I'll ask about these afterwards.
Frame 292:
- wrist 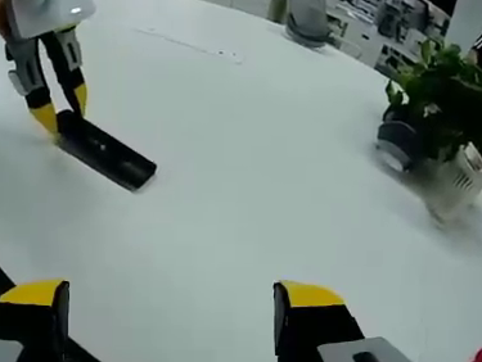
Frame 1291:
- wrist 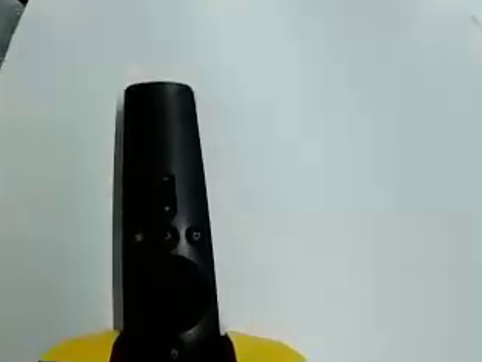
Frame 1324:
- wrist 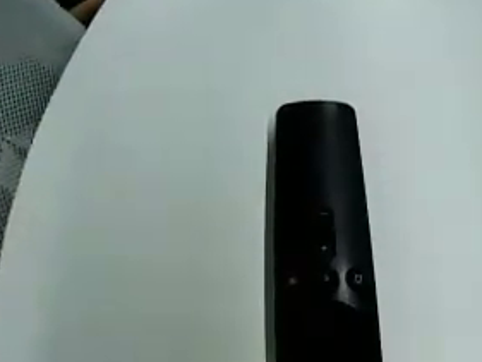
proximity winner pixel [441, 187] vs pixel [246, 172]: pixel [441, 187]
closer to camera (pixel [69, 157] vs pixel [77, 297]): pixel [77, 297]
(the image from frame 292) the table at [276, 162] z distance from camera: 37.4 cm
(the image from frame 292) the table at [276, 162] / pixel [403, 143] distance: 26.3 cm
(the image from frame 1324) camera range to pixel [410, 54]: 19.2 cm
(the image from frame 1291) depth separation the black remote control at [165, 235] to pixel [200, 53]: 7.7 cm
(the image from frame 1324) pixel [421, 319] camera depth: 12.0 cm
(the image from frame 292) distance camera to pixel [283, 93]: 52.1 cm
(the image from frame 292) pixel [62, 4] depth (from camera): 15.7 cm
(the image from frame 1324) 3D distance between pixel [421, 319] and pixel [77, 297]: 15.9 cm
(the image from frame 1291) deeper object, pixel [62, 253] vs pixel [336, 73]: pixel [336, 73]
